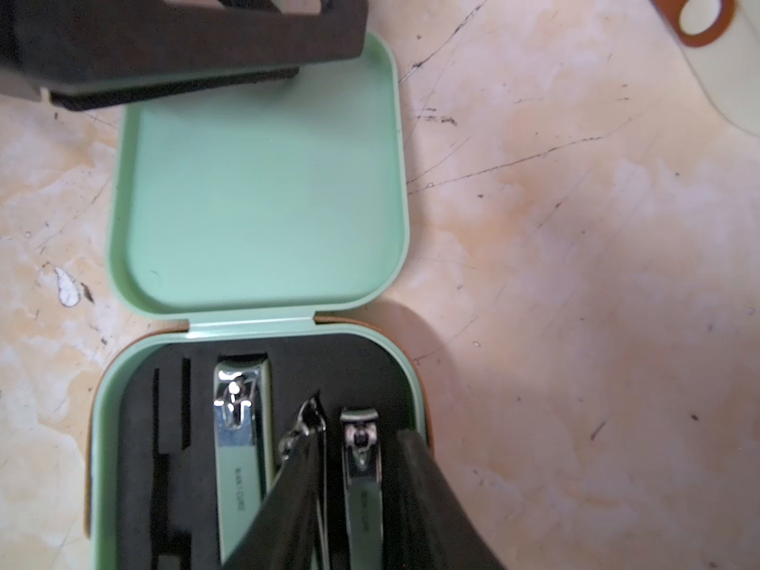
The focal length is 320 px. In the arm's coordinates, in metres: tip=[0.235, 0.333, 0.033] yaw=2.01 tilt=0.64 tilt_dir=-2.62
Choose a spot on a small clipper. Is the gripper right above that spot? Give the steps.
Small clipper: pixel (361, 473)
Going straight down, the gripper lands at: (356, 451)
Offset right in the image ~ 0.001 m
Offset up in the image ~ -0.006 m
Image right, in the arm's axes = (cos(yaw), sin(yaw)) = (cos(2.01), sin(2.01)) = (-0.425, 0.905)
Image up, in the arm's axes = (-sin(yaw), cos(yaw)) = (-0.905, -0.425)
Move = offset right * image right + offset up * image up = 0.001 * (-0.425, 0.905) + (-0.006) * (-0.905, -0.425) = (0.005, 0.003) m
Target = tip + move = (0.235, 0.333) + (0.005, 0.003) = (0.240, 0.336) m
Length of the move = sqrt(0.005**2 + 0.003**2) = 0.006 m
Lined up (within 0.02 m)? 0.006 < 0.02, so yes
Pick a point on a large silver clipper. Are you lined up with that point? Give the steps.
Large silver clipper: pixel (239, 444)
Going straight down, the gripper lands at: (356, 451)
Offset right in the image ~ -0.039 m
Offset up in the image ~ 0.002 m
Image right, in the arm's axes = (cos(yaw), sin(yaw)) = (cos(2.01), sin(2.01)) = (-0.425, 0.905)
Image up, in the arm's axes = (-sin(yaw), cos(yaw)) = (-0.905, -0.425)
Move = offset right * image right + offset up * image up = -0.039 * (-0.425, 0.905) + 0.002 * (-0.905, -0.425) = (0.015, -0.036) m
Target = tip + move = (0.235, 0.333) + (0.015, -0.036) = (0.250, 0.297) m
Length of the move = sqrt(0.015**2 + (-0.036)**2) = 0.039 m
Lined up (within 0.02 m)? 0.039 >= 0.02, so no
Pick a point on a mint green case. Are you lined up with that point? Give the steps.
Mint green case: pixel (260, 197)
Going straight down, the gripper lands at: (356, 451)
Offset right in the image ~ -0.036 m
Offset up in the image ~ 0.083 m
Image right, in the arm's axes = (cos(yaw), sin(yaw)) = (cos(2.01), sin(2.01)) = (-0.425, 0.905)
Image up, in the arm's axes = (-sin(yaw), cos(yaw)) = (-0.905, -0.425)
Move = offset right * image right + offset up * image up = -0.036 * (-0.425, 0.905) + 0.083 * (-0.905, -0.425) = (-0.060, -0.068) m
Target = tip + move = (0.235, 0.333) + (-0.060, -0.068) = (0.175, 0.265) m
Length of the move = sqrt((-0.060)**2 + (-0.068)**2) = 0.091 m
Lined up (within 0.02 m)? 0.091 >= 0.02, so no
